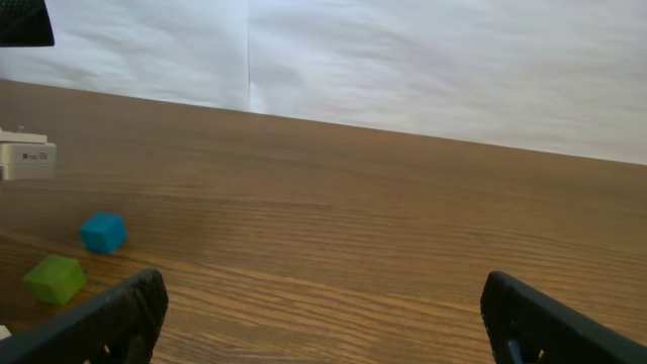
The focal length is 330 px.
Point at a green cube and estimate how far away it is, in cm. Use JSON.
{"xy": [55, 279], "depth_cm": 25.7}
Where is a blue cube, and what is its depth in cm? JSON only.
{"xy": [104, 234], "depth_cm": 31.2}
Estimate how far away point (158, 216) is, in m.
0.374
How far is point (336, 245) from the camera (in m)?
0.359
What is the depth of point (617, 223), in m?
0.429
